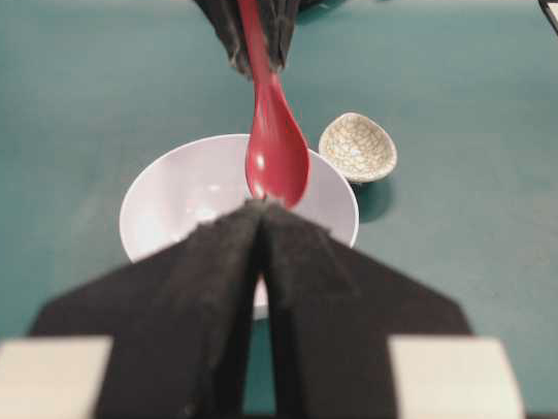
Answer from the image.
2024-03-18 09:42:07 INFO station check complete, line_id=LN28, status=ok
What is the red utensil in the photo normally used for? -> Scooping, stirring or eating food
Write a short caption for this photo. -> Red spoon held above a white bowl
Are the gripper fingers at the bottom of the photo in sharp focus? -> No, the gripper fingers in the foreground look blurry.
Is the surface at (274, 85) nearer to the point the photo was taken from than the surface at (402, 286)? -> no
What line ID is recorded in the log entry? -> The line ID recorded is LN28.
